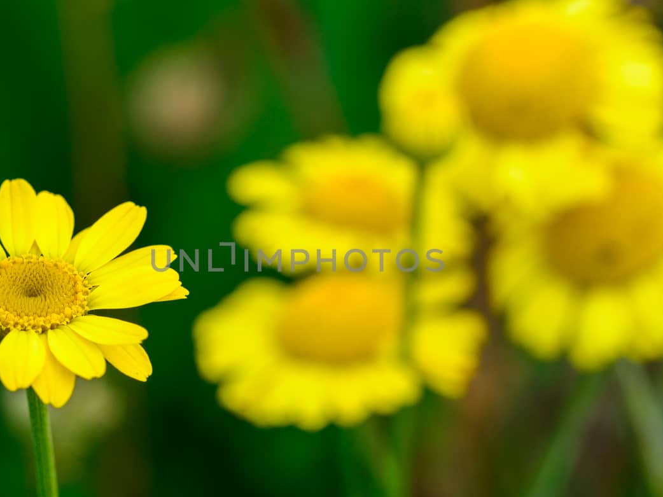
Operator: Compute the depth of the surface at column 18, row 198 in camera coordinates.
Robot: Relative to the camera, the surface at column 18, row 198 sits at a depth of 7.0 in.
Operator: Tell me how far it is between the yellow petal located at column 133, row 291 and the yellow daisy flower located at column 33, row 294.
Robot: The vector from the yellow petal located at column 133, row 291 to the yellow daisy flower located at column 33, row 294 has a length of 0.6 in.
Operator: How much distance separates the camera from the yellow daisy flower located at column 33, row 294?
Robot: The yellow daisy flower located at column 33, row 294 appears at a camera distance of 6.8 in.
